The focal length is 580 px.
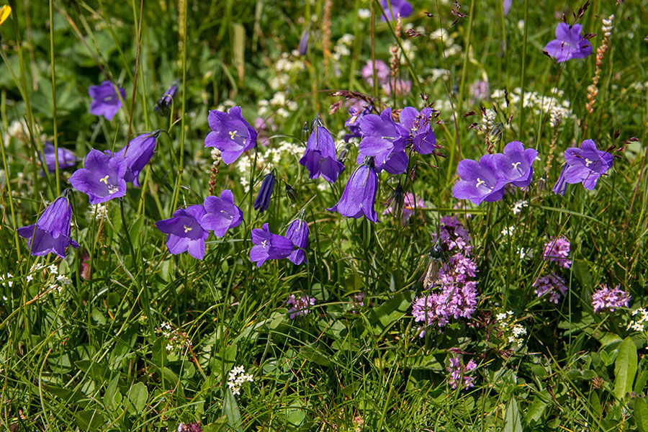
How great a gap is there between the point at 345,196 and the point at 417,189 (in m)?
1.29

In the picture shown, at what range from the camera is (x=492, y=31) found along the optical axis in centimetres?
469

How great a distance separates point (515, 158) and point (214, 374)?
4.55 ft

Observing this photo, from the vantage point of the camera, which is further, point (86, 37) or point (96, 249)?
point (86, 37)

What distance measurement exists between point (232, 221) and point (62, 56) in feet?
10.3

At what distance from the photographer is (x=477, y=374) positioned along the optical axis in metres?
2.43

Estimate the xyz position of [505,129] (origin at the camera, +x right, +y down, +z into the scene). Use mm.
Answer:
(694, -332, 2232)

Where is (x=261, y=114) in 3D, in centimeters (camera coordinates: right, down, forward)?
(-45, -74, 423)

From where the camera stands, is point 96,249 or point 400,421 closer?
point 400,421

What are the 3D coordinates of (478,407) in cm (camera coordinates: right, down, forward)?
(60, 74, 227)

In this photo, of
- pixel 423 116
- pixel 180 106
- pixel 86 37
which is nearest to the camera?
pixel 423 116

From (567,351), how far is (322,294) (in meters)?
1.08

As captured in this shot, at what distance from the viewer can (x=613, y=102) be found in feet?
12.0

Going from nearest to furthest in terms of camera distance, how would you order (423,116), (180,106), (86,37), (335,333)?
(423,116), (335,333), (180,106), (86,37)

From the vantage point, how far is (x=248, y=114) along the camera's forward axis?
4402 millimetres

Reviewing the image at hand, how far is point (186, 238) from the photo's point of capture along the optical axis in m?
2.29

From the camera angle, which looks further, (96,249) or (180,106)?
(180,106)

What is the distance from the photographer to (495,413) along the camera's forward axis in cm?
221

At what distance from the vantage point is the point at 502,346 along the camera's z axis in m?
2.33

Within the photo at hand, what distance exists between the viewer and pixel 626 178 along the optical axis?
9.70ft

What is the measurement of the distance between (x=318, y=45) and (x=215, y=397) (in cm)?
325

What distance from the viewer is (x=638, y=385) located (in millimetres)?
2238

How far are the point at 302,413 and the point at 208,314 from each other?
623 mm
